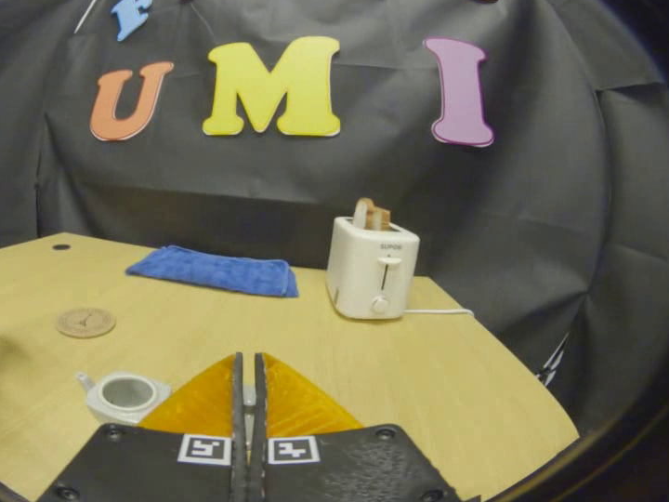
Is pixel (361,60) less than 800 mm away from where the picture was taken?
Yes.
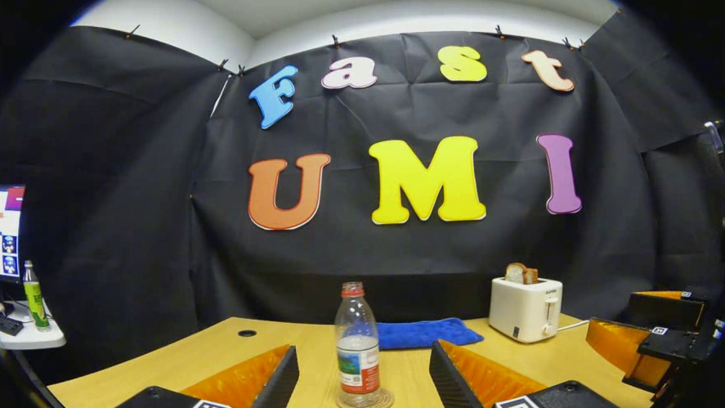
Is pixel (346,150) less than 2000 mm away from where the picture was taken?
Yes.
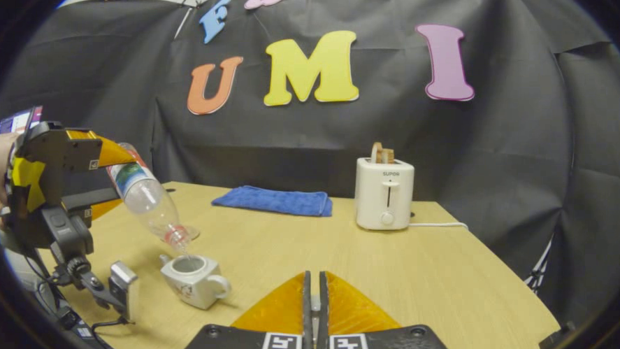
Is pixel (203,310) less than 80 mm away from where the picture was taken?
No.
